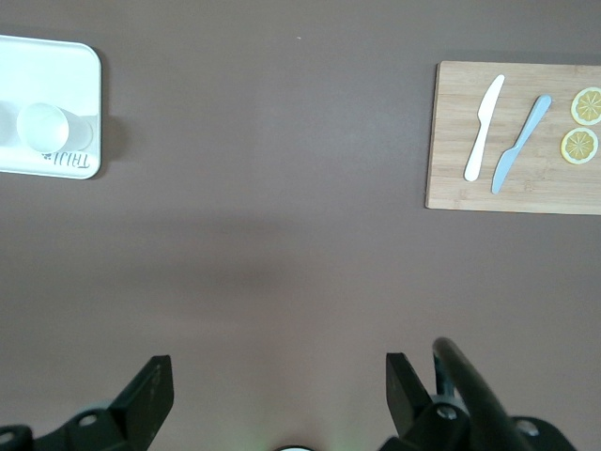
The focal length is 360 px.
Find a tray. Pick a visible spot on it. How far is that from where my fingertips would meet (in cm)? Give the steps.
Where the fingertips would meet: at (278, 359), depth ≈ 16.4 cm
Tray: at (54, 72), depth ≈ 60.0 cm
Forward = object depth - fingertip depth = 60.0 - 16.4 = 43.6 cm
Right of the fingertips ≈ -40.2 cm
Down from the fingertips ≈ -31.7 cm
Distance = √(forward² + right² + down²) = √(43.6² + (-40.2)² + (-31.7)²) = 67.2 cm
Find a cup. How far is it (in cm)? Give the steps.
Position in the image: (49, 129)
Opposite edges: (54, 106), (54, 151)
Size in pixels = 151 - 106 = 45 px
Real size ≈ 6.8 cm
Depth = focal length × real size / size in pixels = 360 × 6.8 / 45 = 54.4 cm
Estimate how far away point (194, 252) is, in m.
0.649
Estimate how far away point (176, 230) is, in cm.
64.3
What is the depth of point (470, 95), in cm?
58.9
